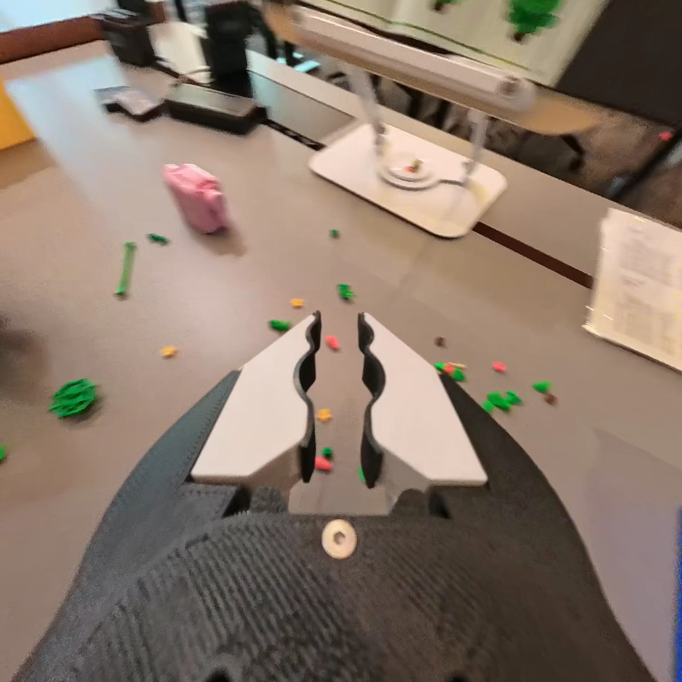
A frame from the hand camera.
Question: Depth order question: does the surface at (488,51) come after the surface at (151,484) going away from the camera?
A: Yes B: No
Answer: A: Yes

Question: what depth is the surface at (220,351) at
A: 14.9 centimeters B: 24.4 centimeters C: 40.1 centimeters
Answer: B: 24.4 centimeters

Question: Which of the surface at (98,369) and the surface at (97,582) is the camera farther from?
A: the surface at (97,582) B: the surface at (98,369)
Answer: B: the surface at (98,369)

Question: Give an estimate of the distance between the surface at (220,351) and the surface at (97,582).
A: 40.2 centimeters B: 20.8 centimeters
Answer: B: 20.8 centimeters

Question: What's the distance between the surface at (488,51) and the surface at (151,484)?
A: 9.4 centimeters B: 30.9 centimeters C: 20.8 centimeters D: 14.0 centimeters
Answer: B: 30.9 centimeters

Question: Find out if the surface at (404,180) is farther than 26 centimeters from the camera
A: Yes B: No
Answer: A: Yes

